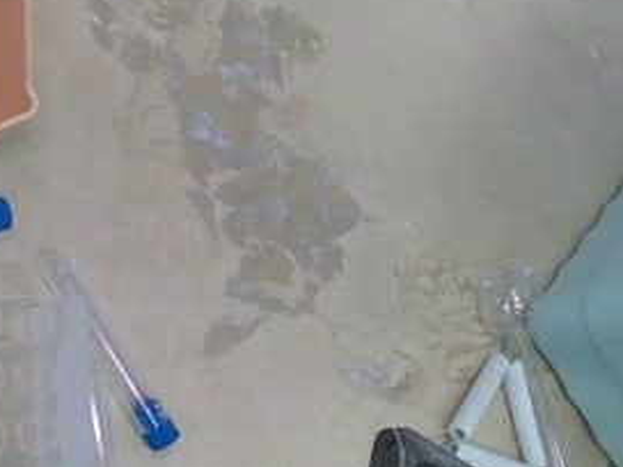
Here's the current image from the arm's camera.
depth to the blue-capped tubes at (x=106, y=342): 37.6 centimetres
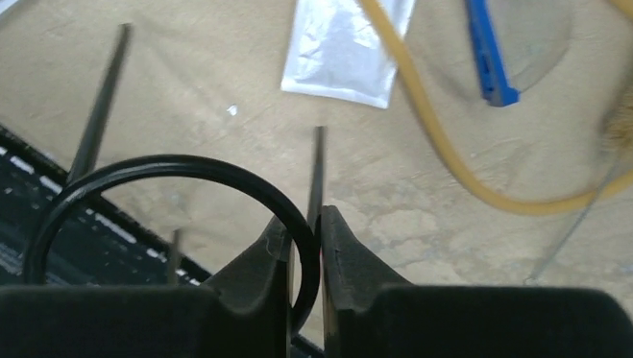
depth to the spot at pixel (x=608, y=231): 28.3 centimetres
